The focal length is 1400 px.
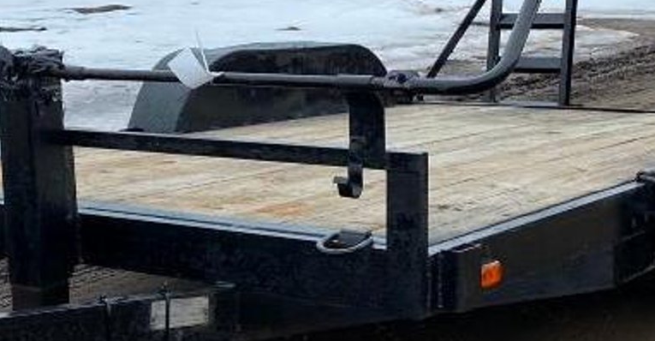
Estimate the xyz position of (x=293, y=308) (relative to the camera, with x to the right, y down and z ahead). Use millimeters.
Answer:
(-84, 333, 3396)

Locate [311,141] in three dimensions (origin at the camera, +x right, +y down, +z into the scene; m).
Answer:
(-0.06, -0.11, 5.16)

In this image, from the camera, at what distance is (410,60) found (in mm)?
13285

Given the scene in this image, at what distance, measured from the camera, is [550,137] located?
18.1 ft

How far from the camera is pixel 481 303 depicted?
3.31m

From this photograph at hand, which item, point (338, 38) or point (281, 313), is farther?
point (338, 38)

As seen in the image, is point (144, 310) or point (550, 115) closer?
point (144, 310)

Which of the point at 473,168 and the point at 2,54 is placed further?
the point at 473,168

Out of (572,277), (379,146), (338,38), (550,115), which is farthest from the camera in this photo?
(338,38)

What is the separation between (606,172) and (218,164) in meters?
1.30

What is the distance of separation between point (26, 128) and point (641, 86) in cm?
932

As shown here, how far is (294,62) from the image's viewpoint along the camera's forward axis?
585 centimetres

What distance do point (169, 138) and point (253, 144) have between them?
0.21 metres

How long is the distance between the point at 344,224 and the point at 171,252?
0.44m

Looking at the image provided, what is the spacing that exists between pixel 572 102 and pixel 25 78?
725 cm

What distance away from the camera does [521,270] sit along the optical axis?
350 centimetres

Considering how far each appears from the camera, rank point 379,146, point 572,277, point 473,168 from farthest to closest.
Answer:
point 473,168 → point 572,277 → point 379,146

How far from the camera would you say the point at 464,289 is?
10.5 ft

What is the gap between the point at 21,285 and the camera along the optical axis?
3.42 m

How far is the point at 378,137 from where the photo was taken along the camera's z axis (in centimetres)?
309

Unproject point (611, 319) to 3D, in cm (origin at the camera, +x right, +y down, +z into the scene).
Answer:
(102, 54, 513)

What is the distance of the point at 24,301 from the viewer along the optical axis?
343 cm

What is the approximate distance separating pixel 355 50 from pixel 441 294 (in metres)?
3.17
